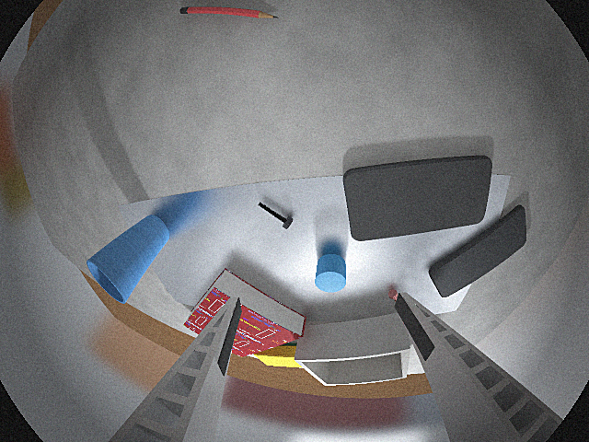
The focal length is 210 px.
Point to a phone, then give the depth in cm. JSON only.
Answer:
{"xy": [416, 196], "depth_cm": 15.8}

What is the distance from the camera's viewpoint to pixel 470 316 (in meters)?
0.25

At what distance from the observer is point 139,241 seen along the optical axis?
0.644 feet

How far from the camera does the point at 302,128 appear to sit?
0.15 metres

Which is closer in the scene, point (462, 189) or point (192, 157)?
point (462, 189)

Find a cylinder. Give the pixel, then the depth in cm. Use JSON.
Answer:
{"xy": [330, 273], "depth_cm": 19.7}

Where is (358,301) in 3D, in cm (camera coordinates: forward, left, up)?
(25.4, -8.5, -10.7)

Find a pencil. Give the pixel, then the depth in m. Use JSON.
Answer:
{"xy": [226, 11], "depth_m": 0.100}

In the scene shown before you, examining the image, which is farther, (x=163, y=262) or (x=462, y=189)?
(x=163, y=262)

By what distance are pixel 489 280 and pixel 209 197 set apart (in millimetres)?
390

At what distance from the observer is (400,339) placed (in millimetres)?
220

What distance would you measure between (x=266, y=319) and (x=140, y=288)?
353 mm

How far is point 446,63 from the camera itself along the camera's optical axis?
100mm

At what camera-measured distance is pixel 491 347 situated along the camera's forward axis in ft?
0.95

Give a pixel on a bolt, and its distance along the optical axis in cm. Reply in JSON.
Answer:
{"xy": [277, 215], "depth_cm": 19.4}

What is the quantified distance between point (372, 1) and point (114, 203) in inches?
15.95

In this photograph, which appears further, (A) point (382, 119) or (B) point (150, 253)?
(B) point (150, 253)

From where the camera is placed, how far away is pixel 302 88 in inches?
5.43

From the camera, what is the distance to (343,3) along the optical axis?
92 millimetres

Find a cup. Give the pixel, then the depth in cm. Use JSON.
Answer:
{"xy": [128, 257], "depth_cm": 17.5}

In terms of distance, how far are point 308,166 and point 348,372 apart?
0.39 metres

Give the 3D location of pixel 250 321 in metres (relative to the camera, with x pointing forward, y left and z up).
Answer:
(0.262, 0.061, -0.140)

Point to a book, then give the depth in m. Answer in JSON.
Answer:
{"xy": [257, 316], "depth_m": 0.250}
